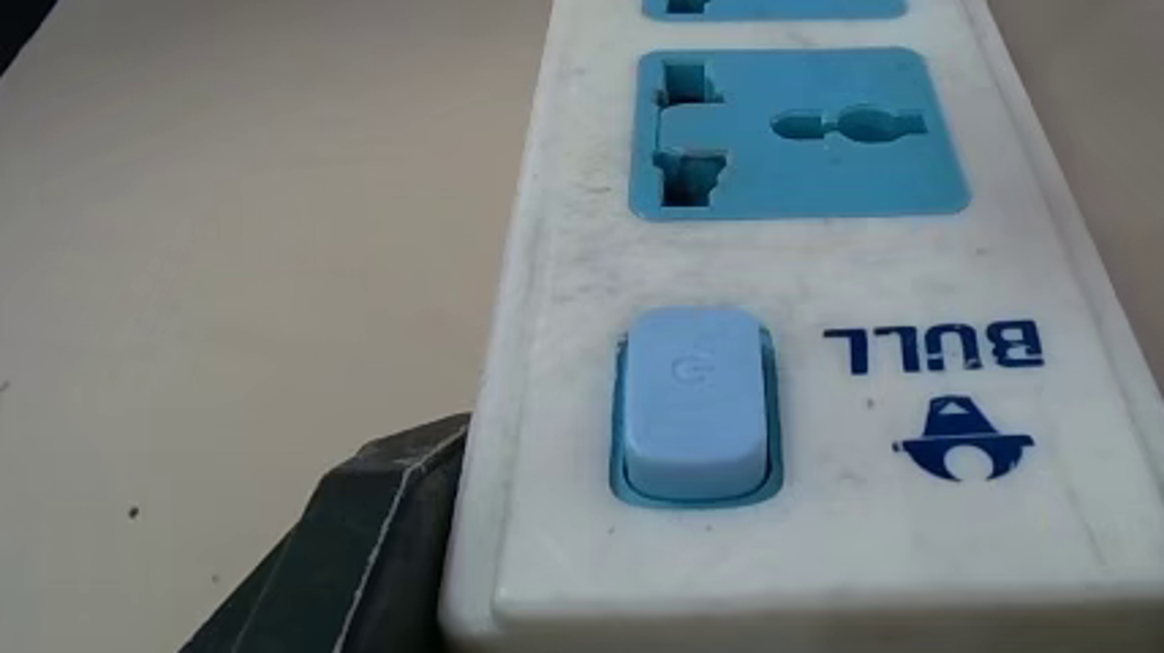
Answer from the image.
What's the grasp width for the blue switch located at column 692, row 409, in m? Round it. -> Roughly 0.01 m
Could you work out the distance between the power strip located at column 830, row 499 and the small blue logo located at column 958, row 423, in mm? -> Roughly 12 mm
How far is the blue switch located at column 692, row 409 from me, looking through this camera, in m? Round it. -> Roughly 0.08 m
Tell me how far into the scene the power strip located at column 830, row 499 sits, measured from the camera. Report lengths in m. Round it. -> Roughly 0.08 m
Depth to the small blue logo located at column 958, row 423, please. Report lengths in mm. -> Roughly 80 mm
